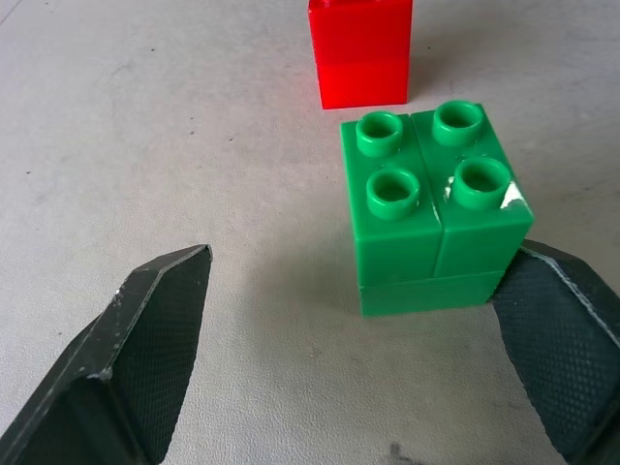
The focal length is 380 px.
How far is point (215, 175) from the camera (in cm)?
13.2
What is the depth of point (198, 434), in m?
0.091
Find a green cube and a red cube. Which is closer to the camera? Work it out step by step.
Green cube: pixel (431, 208), depth ≈ 7.1 cm
Red cube: pixel (360, 53), depth ≈ 12.1 cm
Depths: 7.1 < 12.1
Closer: green cube
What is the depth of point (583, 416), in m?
0.062
